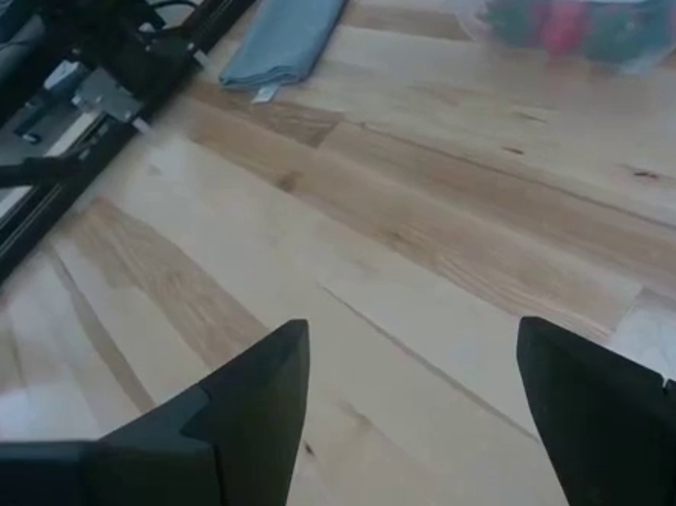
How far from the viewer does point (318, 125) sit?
425 millimetres

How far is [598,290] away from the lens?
23.9 centimetres

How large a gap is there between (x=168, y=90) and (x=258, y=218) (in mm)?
292

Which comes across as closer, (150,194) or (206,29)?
(150,194)

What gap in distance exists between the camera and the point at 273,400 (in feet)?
0.259

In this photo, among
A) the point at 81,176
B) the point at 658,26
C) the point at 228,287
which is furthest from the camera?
the point at 81,176

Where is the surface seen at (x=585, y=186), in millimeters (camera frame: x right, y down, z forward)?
(139, -37, 271)

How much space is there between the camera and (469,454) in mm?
232

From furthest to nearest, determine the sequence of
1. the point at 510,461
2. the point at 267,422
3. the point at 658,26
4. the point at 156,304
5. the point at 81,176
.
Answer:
the point at 81,176, the point at 156,304, the point at 658,26, the point at 510,461, the point at 267,422

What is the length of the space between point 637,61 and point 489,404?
0.227 m

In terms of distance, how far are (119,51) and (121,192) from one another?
165mm

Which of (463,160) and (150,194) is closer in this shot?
(463,160)

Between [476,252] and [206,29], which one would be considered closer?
[476,252]

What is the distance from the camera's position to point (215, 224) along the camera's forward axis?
0.427m

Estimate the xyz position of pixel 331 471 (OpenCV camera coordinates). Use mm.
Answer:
(-3, 115, 263)

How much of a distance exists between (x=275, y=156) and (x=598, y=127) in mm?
257

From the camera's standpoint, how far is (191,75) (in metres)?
0.605

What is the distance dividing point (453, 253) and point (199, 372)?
19.2 centimetres

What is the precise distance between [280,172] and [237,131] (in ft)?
0.325

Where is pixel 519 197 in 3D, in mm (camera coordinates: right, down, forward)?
(108, -33, 289)

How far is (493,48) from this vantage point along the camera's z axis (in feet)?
1.199

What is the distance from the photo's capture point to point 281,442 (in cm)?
8.4

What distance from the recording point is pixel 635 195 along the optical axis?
0.831 feet
